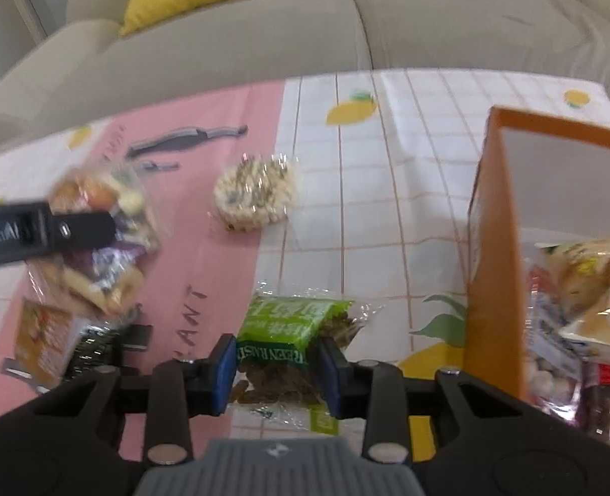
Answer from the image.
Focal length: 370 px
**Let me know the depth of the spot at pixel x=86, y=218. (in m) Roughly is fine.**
around 0.13 meters

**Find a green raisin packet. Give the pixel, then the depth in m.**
x=290, y=335, 0.13 meters

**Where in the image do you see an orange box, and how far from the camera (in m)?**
x=493, y=239, 0.19 meters

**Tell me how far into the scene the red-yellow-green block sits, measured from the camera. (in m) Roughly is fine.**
There isn't a red-yellow-green block in this view.

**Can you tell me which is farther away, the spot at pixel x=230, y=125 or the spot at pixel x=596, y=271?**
the spot at pixel x=230, y=125

